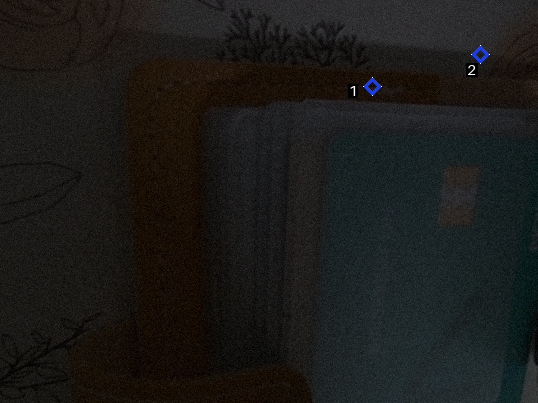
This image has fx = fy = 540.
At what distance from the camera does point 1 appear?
98 mm
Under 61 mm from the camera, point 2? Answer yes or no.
no
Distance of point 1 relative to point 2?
31 mm
